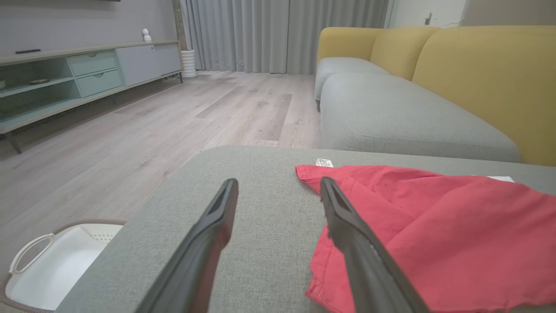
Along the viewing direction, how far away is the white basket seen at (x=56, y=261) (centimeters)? 51.8 centimeters
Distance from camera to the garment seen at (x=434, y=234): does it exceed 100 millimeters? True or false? True
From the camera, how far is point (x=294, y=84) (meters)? 2.873 meters
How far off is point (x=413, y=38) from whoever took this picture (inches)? 58.4 inches
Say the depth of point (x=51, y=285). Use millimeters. 469 millimeters
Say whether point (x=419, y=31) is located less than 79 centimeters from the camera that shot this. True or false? False
